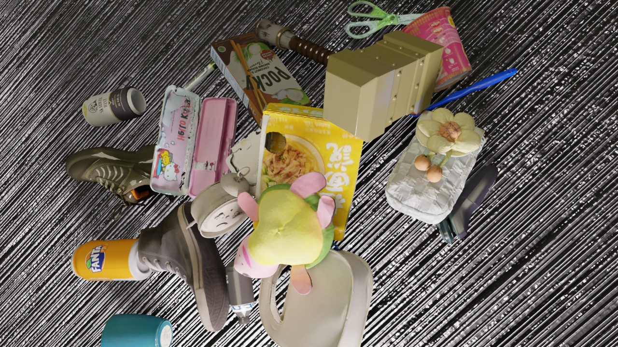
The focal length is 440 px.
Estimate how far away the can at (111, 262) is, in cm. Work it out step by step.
Endpoints: (72, 271), (149, 268)
Physical size ≈ 14.8 cm
Size in the image = √((149 - 72)² + (271 - 268)²) = 77 px
Distance from the camera = focal length × physical size / size in the image = 440 × 14.8 / 77 = 84.6 cm
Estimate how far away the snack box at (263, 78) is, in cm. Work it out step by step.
Endpoints: (251, 31), (304, 105)
Physical size ≈ 16.7 cm
Size in the image = √((304 - 251)² + (105 - 31)²) = 91 px
Distance from the camera = focal length × physical size / size in the image = 440 × 16.7 / 91 = 80.7 cm
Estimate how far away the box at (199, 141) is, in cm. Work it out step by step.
Endpoints: (194, 93), (175, 196)
Physical size ≈ 19.8 cm
Size in the image = √((194 - 175)² + (196 - 93)²) = 105 px
Distance from the camera = focal length × physical size / size in the image = 440 × 19.8 / 105 = 83.0 cm
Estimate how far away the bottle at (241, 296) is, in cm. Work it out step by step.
Endpoints: (233, 261), (240, 324)
Physical size ≈ 11.4 cm
Size in the image = √((240 - 233)² + (324 - 261)²) = 63 px
Distance from the camera = focal length × physical size / size in the image = 440 × 11.4 / 63 = 79.6 cm
